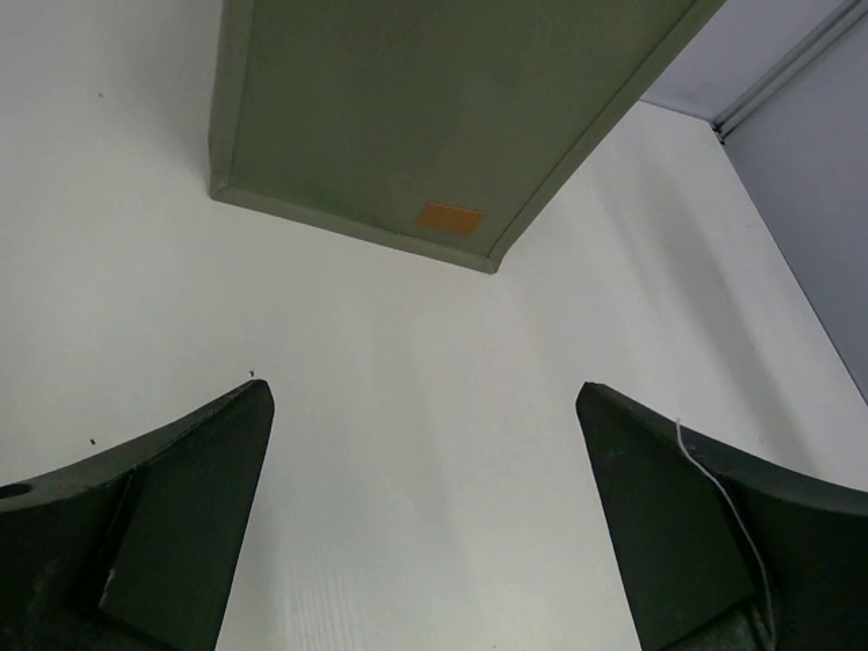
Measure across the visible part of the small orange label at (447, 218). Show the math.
Real size ≈ 4.7 cm
Endpoints: (421, 213), (477, 224)
Size in pixels = sqrt((477 - 421)^2 + (224 - 213)^2) = 57 px
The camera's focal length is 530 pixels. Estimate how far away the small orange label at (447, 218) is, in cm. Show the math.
Distance from the camera = focal length * real size / size in pixels = 530 * 4.7 / 57 = 43.7 cm
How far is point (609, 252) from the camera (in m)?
0.57
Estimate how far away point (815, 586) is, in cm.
6.1
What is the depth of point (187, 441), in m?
0.10
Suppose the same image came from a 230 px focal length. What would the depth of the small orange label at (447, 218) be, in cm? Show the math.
Distance from the camera = focal length * real size / size in pixels = 230 * 4.7 / 57 = 19.0 cm
